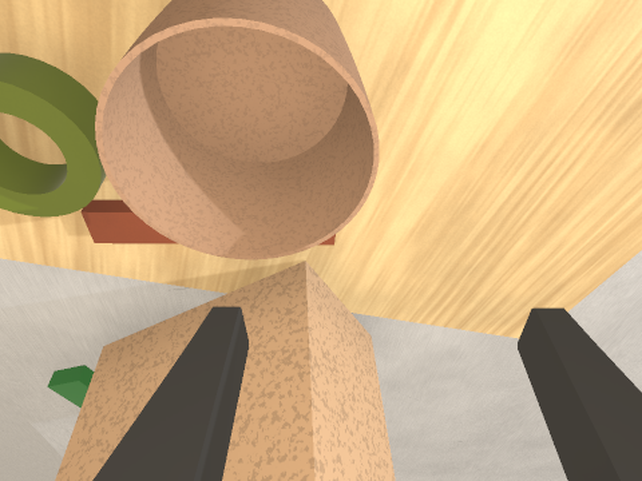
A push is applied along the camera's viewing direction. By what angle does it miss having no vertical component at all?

46°.

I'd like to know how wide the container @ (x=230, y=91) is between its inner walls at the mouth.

6.4 cm.

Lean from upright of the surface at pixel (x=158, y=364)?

0°.

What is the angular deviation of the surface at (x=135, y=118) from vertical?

2°.

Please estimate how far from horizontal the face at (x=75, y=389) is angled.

1°.

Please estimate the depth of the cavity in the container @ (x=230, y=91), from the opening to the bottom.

4.8 cm.

